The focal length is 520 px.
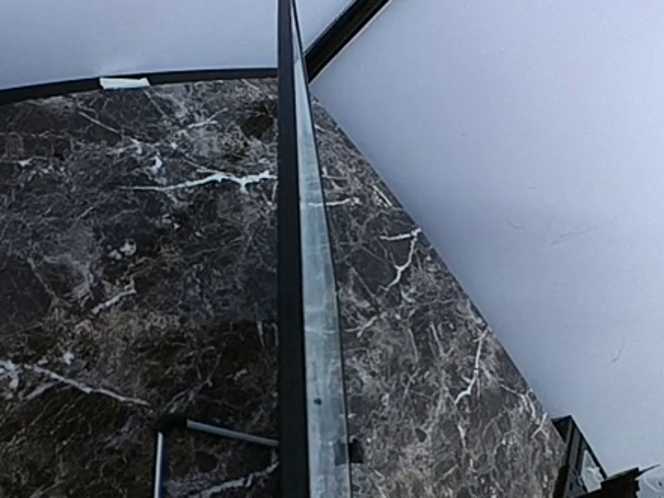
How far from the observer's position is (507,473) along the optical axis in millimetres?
563

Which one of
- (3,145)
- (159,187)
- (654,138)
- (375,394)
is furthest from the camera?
(654,138)

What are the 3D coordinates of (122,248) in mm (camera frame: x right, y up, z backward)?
(-160, 2, -375)

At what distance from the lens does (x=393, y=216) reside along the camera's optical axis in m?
0.71

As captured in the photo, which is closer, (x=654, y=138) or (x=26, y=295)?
(x=26, y=295)

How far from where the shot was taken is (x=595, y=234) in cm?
69.5

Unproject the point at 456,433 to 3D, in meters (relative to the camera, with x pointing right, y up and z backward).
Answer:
(0.140, -0.200, -0.533)

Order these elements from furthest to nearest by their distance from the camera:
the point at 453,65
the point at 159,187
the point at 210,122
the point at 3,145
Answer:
the point at 453,65 → the point at 210,122 → the point at 159,187 → the point at 3,145

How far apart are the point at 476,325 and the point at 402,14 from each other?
0.48 meters

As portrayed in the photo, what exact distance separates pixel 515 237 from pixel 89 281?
0.62 m

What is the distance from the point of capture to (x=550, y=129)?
0.69m

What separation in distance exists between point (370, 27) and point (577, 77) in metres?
0.32

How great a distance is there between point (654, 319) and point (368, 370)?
0.49m

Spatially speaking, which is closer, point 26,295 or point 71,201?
point 26,295

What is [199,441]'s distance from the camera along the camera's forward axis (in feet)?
1.08

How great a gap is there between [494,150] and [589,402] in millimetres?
435

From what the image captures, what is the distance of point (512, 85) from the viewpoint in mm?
696

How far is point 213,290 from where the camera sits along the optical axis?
0.42 metres

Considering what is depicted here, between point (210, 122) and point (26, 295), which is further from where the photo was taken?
point (210, 122)

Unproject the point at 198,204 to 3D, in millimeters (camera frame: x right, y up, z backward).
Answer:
(-121, 41, -461)

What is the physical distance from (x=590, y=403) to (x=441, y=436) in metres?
0.40

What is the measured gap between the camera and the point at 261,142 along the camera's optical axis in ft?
1.94

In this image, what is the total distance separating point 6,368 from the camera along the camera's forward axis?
263 mm
